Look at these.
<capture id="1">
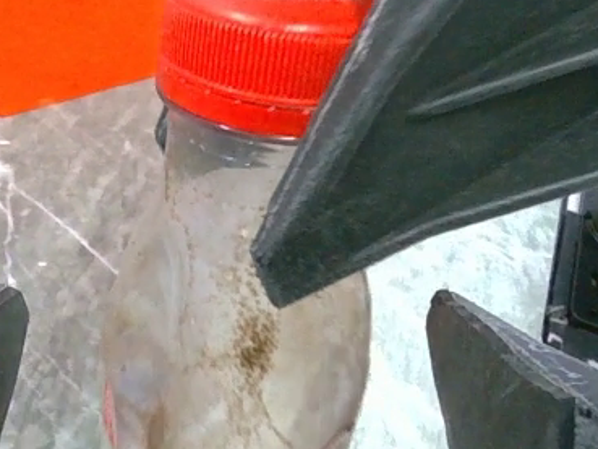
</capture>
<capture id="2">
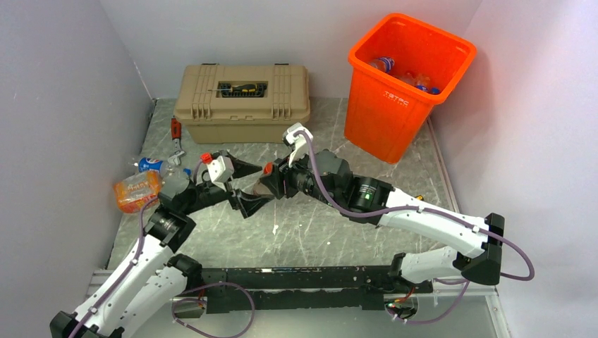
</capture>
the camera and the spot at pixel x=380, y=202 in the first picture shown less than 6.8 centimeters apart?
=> no
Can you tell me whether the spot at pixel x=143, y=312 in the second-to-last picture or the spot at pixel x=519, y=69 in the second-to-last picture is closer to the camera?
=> the spot at pixel x=519, y=69 in the second-to-last picture
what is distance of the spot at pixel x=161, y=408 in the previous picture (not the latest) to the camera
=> 13.3 centimeters
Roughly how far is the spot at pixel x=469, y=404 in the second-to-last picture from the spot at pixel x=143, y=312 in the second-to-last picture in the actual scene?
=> 6.2 centimeters
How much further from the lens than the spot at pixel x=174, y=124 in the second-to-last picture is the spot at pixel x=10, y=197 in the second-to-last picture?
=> 41.6 centimeters
